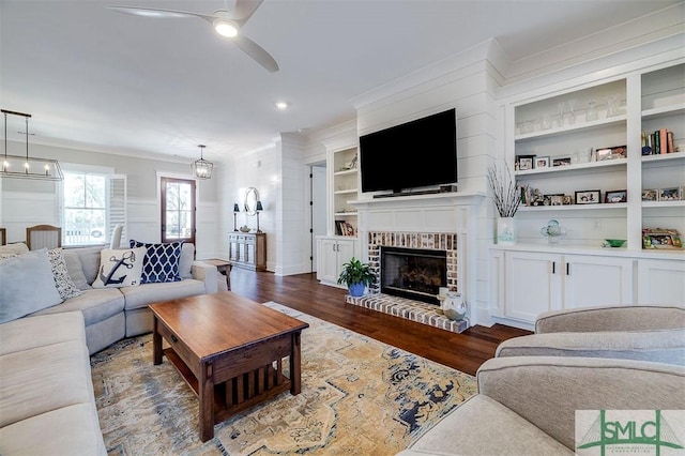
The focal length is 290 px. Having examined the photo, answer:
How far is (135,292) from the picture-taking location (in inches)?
107

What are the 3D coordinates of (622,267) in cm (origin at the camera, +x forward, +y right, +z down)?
(243, 236, 33)

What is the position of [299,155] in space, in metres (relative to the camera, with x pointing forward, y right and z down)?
(6.21, -0.93, -1.56)

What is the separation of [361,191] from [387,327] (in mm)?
2007

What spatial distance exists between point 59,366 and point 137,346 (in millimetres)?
1368

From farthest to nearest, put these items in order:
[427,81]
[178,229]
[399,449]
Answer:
[178,229] > [427,81] > [399,449]

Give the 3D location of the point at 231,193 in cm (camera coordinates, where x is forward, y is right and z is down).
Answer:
(783, -301, -94)

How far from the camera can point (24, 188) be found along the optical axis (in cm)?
559

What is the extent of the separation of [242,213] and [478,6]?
21.1 feet

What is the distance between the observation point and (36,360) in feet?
4.67

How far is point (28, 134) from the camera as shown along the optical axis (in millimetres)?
5539

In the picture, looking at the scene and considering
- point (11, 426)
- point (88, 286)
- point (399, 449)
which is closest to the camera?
point (11, 426)

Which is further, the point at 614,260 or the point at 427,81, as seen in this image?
the point at 427,81

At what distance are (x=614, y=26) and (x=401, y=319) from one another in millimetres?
3536

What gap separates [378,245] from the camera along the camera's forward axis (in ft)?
13.2

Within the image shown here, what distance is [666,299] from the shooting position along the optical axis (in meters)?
2.27

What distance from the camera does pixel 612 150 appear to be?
274cm

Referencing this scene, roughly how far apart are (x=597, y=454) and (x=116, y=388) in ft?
8.34

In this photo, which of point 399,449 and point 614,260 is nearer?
point 399,449

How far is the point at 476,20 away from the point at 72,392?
146 inches

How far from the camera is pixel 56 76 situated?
11.3 feet

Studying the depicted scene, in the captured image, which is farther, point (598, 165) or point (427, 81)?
point (427, 81)

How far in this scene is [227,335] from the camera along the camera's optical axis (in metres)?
1.72
